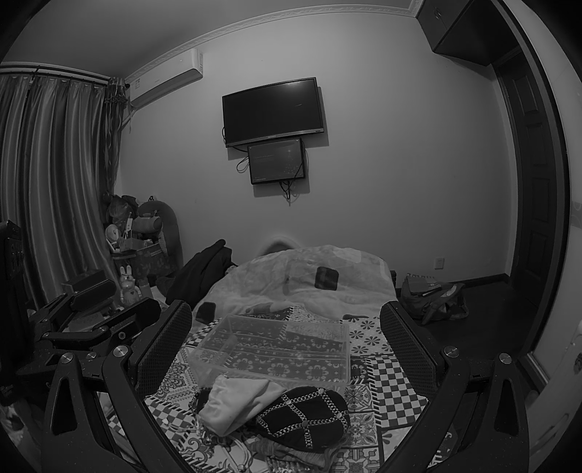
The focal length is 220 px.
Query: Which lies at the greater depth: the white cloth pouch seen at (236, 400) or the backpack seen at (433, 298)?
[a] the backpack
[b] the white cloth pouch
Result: a
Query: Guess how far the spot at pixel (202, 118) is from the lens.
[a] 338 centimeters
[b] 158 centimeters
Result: b
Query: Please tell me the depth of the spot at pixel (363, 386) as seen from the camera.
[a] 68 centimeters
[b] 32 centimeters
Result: b
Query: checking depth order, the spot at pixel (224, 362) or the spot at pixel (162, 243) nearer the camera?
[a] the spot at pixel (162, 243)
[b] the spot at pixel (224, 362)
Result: b
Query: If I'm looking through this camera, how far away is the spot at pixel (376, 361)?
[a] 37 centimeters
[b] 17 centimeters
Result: a
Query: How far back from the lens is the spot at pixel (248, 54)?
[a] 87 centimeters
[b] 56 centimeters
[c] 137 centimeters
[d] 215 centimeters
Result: c
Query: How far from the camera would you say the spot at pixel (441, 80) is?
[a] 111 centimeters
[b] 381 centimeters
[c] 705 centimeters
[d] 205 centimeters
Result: a
